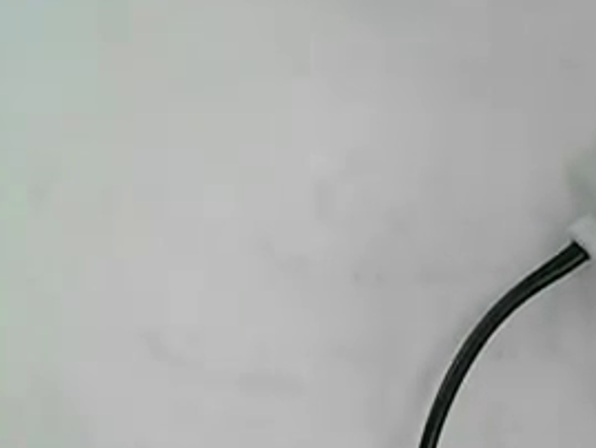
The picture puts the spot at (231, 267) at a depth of 25 cm.
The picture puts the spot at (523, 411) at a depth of 20 cm.
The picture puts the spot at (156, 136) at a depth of 28 cm.
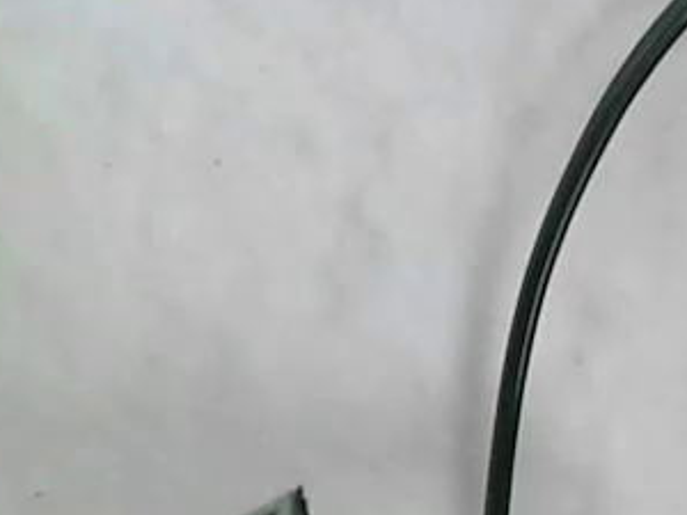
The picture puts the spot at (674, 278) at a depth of 16 cm.
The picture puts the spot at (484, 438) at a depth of 16 cm.
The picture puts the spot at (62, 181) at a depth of 17 cm.
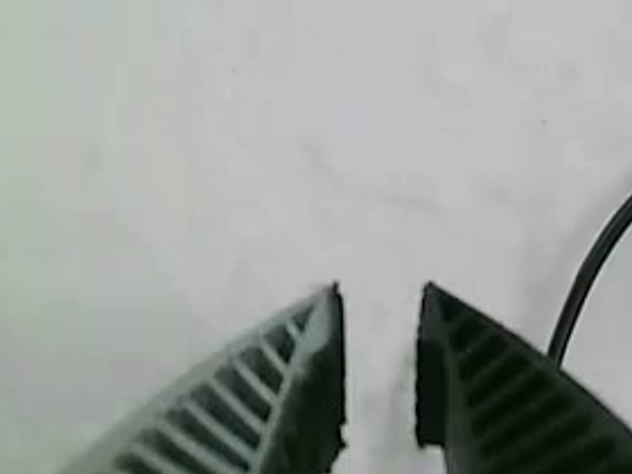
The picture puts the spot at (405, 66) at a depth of 25 cm.
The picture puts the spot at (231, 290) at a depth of 24 cm.
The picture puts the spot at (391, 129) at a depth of 24 cm.
